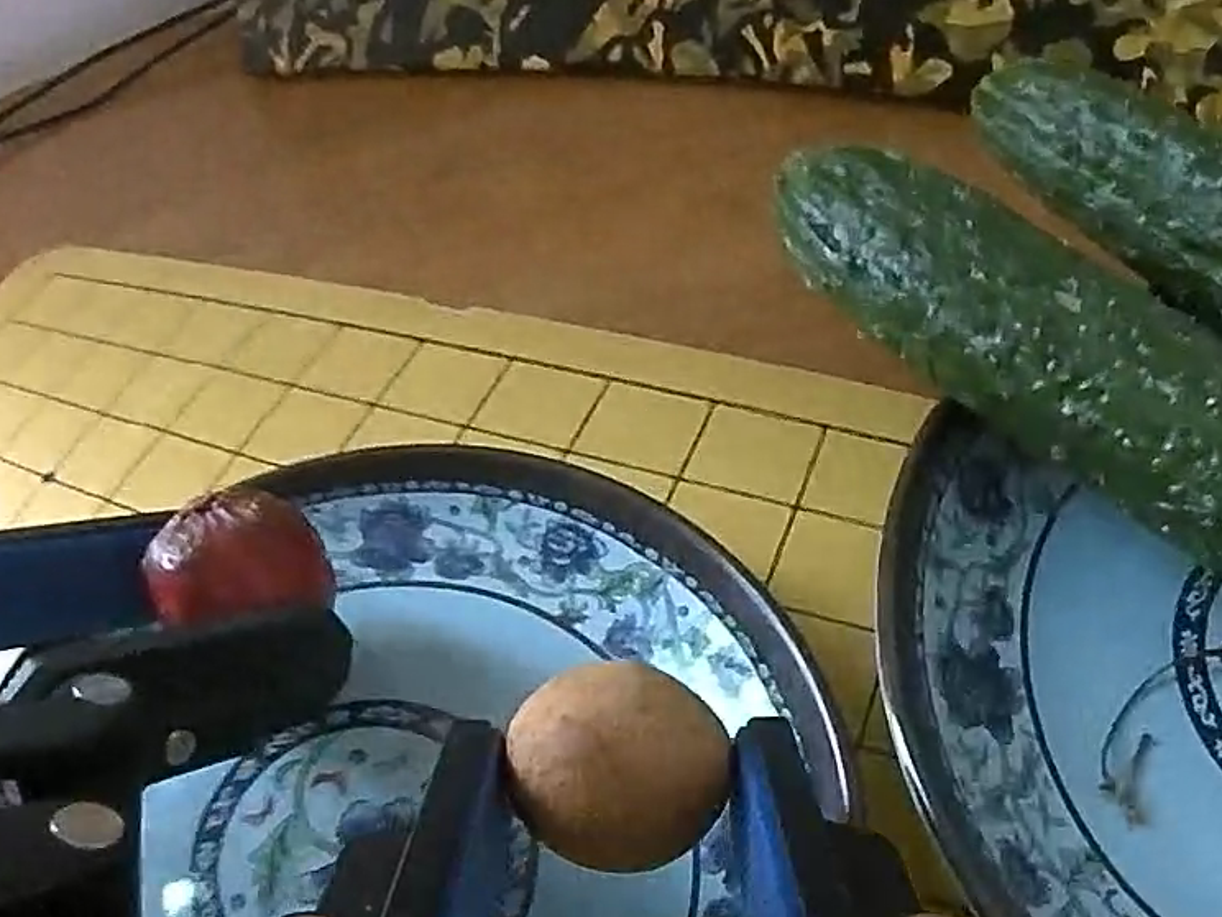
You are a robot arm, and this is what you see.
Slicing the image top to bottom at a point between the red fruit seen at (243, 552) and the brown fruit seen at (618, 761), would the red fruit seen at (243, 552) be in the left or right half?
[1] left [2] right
1
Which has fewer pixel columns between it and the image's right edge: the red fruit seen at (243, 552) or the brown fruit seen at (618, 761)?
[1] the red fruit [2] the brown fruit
2
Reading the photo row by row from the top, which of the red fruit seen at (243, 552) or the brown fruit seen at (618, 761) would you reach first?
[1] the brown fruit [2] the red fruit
2
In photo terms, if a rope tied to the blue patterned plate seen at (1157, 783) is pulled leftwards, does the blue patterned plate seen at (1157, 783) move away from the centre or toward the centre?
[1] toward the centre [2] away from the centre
1
